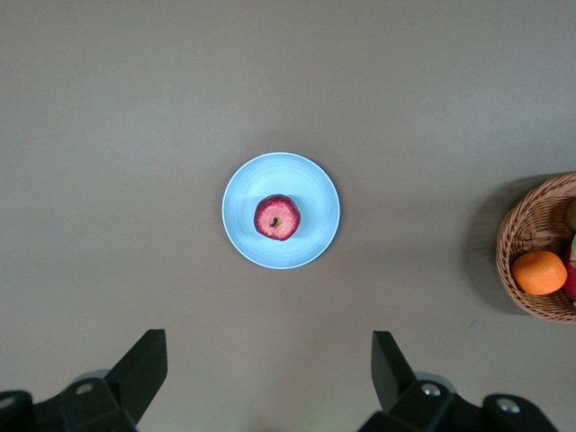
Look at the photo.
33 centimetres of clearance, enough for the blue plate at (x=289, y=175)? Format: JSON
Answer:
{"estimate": true}
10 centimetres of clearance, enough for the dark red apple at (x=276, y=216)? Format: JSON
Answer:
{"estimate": true}
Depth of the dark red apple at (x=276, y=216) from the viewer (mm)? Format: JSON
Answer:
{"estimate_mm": 530}
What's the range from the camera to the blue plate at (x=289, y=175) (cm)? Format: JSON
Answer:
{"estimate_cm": 59.4}
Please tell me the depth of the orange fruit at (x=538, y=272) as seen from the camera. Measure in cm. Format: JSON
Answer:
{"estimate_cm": 54.1}
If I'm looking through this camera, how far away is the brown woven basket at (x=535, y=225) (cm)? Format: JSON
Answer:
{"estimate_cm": 58.7}
